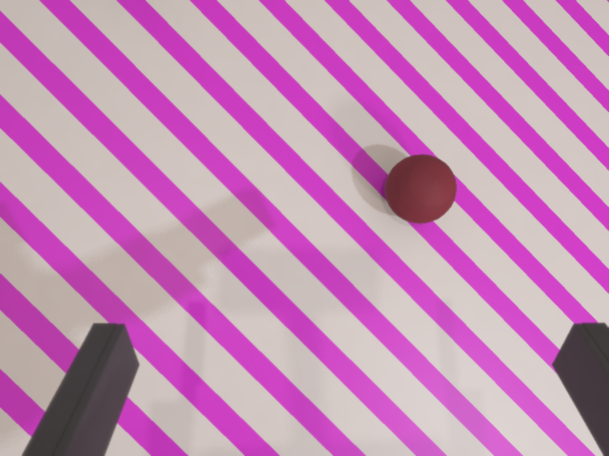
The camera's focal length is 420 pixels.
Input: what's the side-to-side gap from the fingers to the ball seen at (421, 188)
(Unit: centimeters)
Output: Something like 4.2 cm to the right.
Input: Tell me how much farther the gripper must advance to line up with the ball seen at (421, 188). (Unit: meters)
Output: About 0.097 m along the axis.
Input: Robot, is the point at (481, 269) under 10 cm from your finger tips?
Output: no
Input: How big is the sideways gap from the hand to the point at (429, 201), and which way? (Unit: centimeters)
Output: 4.6 cm to the right, approximately.
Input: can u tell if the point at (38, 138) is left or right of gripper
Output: Left, I think.
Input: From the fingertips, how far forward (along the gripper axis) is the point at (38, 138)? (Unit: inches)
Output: Something like 4.6 in.
